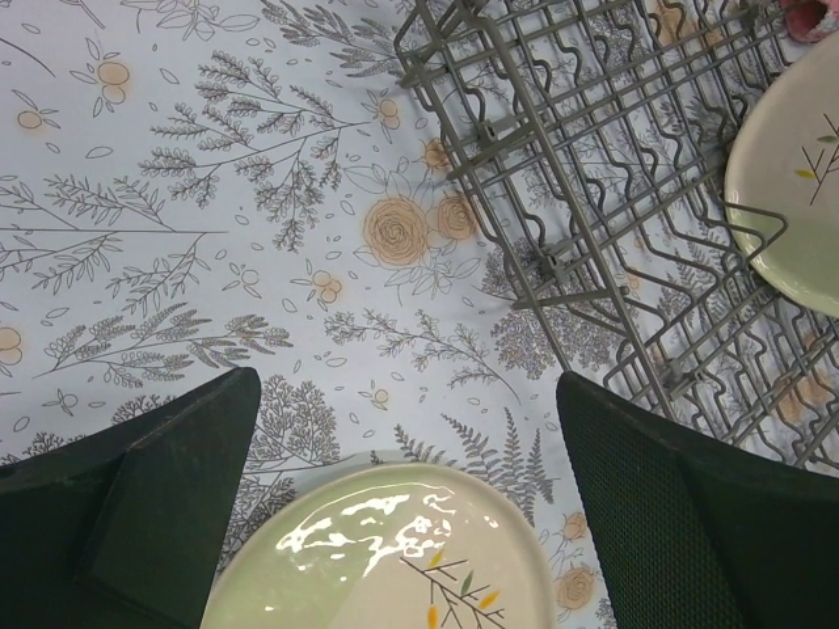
> Along the gripper's forward direction, how far do the fingertips have left to the rack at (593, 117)? No need to be exact.
10 inches
> Need the left-right offset of the rack wrt the fingertips. No need to be exact.
right: 5 inches
> you're the gripper. is the cream plate at (407, 547) less than 3 inches from your fingertips?
no
